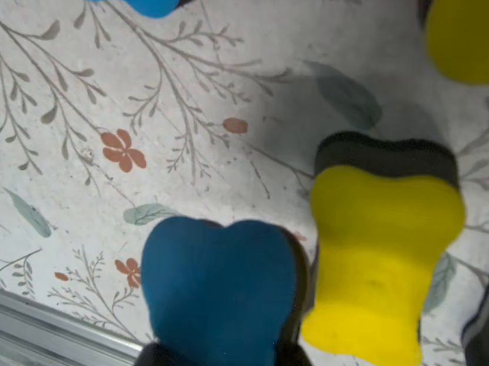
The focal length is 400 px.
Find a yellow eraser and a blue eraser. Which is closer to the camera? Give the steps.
Yellow eraser: at (376, 270), depth: about 11.1 cm
Blue eraser: at (217, 276), depth: about 9.0 cm
Comparison: 9.0 < 11.1
Answer: blue eraser
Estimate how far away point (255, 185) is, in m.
0.138
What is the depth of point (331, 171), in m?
0.104
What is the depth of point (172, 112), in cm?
13.5
